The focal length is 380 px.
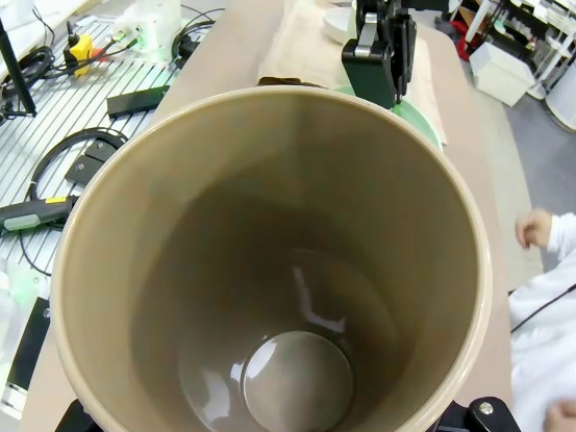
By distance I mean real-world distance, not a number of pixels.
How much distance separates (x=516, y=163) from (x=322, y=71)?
6.282 ft

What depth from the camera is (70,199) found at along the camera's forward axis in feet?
1.866

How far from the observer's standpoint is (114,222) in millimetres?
98

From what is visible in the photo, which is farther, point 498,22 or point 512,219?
point 498,22

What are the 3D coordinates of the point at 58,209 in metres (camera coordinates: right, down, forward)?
(-0.386, -0.016, 0.556)

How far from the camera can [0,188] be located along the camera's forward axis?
23.58 inches

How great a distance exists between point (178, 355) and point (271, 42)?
2.414 ft

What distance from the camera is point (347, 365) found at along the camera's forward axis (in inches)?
5.96

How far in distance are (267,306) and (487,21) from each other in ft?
10.709

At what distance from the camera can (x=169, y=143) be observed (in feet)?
0.341

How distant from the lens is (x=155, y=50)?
0.858m

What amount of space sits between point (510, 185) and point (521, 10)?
1.514m

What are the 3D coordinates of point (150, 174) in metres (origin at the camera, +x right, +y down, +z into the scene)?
(-0.040, -0.012, 0.105)

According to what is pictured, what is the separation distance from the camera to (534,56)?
2.636m

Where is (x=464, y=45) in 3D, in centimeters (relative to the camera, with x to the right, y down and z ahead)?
(142.5, -140.8, 262.9)

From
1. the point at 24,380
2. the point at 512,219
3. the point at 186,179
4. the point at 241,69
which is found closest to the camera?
the point at 186,179

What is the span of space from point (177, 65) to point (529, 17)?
2.801m

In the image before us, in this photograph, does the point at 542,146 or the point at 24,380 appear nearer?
the point at 24,380

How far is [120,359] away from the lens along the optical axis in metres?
0.091

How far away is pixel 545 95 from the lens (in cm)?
265.8

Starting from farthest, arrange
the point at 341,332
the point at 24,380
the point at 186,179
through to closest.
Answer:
the point at 24,380, the point at 341,332, the point at 186,179

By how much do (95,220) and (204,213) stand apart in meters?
0.040

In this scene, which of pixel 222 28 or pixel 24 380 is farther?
pixel 222 28
